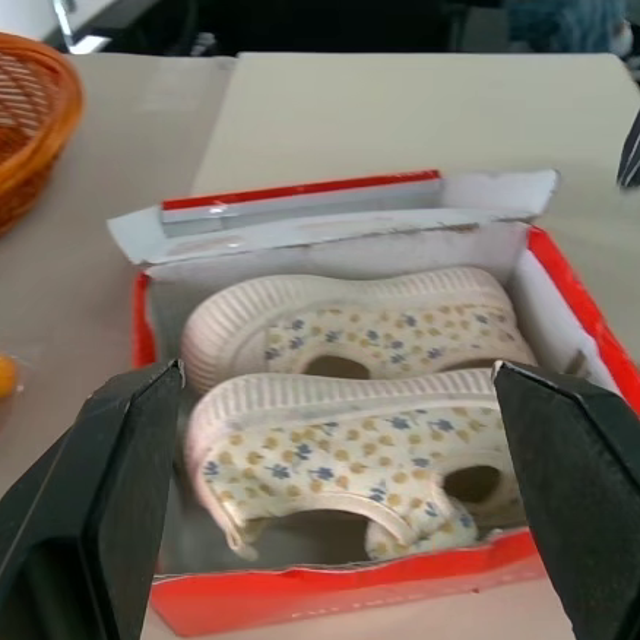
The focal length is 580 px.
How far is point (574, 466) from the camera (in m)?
0.075
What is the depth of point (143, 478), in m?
0.076
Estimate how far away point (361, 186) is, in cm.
29.4
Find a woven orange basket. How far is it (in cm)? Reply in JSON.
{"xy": [5, 94], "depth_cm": 40.3}
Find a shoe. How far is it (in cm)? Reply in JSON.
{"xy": [417, 325], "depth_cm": 25.7}
